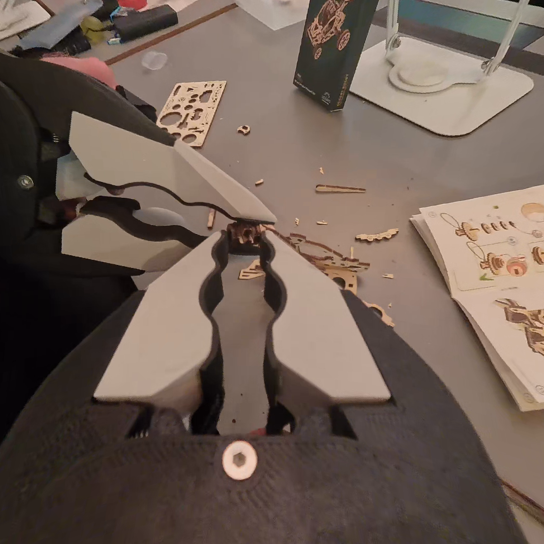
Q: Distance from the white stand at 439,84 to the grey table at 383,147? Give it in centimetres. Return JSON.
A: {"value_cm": 13.9}
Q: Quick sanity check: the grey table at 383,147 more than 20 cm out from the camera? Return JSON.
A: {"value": true}
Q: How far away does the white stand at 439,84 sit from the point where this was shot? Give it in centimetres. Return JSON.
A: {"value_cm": 40.2}
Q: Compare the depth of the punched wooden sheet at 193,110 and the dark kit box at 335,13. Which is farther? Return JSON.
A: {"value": "punched wooden sheet"}
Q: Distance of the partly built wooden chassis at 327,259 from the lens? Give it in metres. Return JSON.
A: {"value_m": 0.266}
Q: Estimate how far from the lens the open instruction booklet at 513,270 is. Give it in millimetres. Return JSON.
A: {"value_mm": 264}
